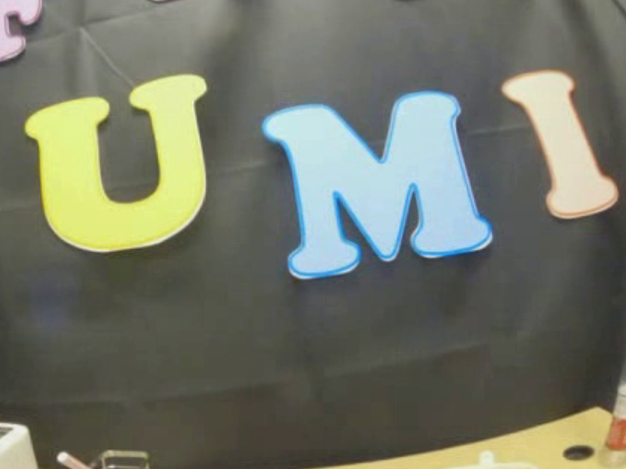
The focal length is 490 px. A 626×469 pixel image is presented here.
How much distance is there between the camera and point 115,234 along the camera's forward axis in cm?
77.6

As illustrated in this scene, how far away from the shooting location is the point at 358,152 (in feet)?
2.77

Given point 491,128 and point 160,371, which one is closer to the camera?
point 160,371

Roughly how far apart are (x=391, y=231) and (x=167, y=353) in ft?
1.48

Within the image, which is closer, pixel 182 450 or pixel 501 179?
pixel 182 450

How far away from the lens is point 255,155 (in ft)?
2.70

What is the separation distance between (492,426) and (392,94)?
70.1 cm

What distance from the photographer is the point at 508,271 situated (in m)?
0.83

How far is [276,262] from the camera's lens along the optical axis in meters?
0.80

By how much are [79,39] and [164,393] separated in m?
0.81

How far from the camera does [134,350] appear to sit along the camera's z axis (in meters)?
0.76

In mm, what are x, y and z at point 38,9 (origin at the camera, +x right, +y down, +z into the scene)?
(-550, -596, 830)

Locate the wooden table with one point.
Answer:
(556, 456)

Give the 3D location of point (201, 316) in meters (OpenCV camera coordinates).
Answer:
(-0.184, 0.157, 0.779)

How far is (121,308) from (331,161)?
0.47 metres

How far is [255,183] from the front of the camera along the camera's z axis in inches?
32.18

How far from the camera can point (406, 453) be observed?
2.562 feet
